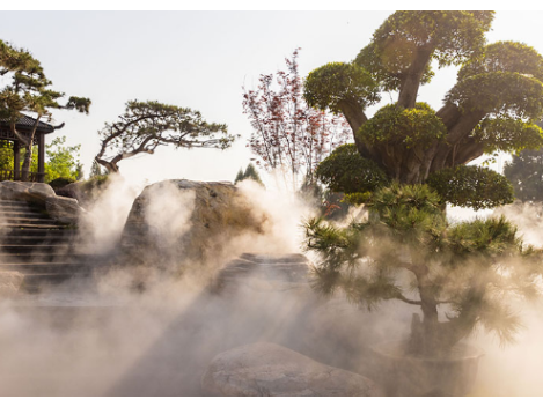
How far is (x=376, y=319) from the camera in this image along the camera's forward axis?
480 cm

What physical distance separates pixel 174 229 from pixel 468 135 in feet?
15.9

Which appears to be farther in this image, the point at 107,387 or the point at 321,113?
the point at 321,113

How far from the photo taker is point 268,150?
36.6 feet

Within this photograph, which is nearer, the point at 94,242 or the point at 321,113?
the point at 94,242

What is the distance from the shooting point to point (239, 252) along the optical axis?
6.73 meters

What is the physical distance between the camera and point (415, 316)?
386 centimetres

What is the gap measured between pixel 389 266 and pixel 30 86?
10.4 metres

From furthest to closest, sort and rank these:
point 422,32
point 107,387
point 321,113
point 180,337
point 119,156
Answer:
point 119,156 > point 321,113 > point 422,32 > point 180,337 > point 107,387

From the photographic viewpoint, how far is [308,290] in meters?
5.09

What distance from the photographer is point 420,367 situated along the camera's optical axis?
11.5 ft

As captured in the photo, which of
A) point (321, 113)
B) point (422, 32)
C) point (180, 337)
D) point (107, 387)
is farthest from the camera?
point (321, 113)

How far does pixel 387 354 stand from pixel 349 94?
15.9ft

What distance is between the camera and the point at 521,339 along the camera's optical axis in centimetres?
442

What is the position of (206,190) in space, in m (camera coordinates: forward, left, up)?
(6.95, 0.99, 0.20)

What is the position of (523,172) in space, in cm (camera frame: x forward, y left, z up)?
(1825, -930, 114)

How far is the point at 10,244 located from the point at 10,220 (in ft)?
6.10

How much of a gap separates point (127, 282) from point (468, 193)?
5218 mm

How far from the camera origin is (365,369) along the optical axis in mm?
3820

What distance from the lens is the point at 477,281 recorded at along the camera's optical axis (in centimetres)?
360

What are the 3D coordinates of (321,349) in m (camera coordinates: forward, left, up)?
(4.43, -0.46, -1.38)

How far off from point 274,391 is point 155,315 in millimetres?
2535
